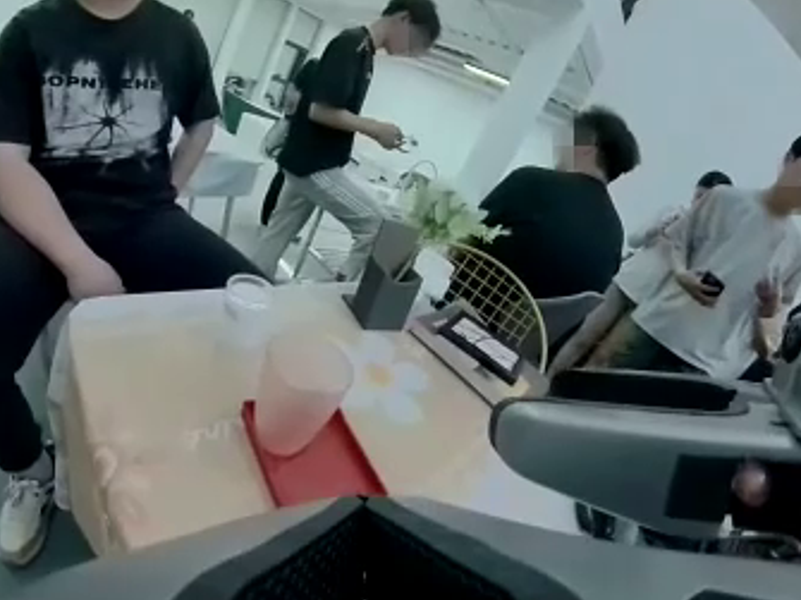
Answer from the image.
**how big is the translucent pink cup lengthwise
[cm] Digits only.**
12.0

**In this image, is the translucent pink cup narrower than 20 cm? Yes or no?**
yes

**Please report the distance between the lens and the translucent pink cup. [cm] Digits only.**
26.7

